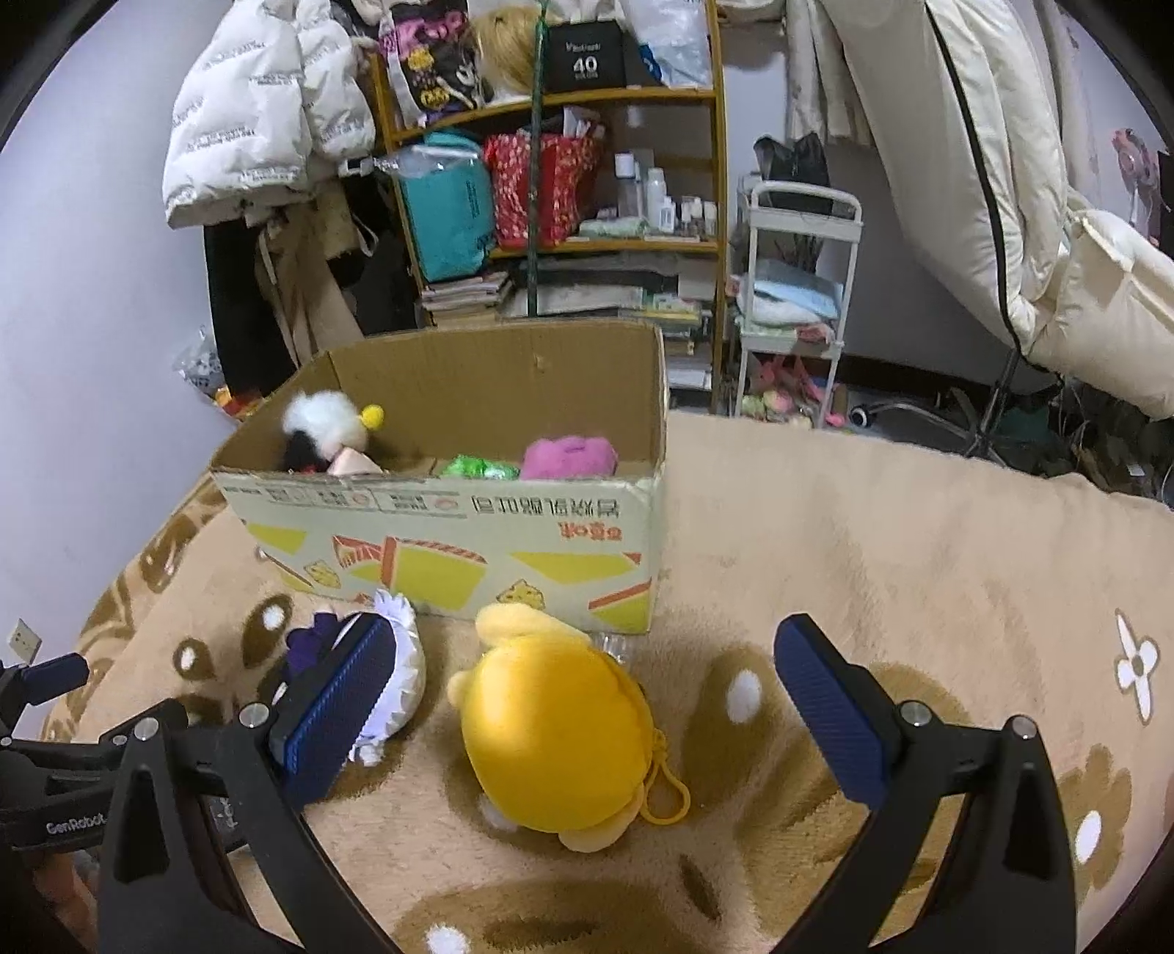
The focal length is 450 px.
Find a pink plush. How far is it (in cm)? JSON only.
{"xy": [569, 457], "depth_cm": 27.2}
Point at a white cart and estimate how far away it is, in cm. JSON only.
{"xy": [797, 279], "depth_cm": 75.4}
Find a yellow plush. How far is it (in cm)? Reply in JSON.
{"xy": [555, 738], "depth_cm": 15.4}
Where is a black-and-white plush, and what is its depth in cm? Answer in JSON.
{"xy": [323, 426], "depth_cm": 24.8}
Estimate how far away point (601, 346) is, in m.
0.27
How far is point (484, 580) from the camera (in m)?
0.21
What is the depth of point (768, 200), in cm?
57.6
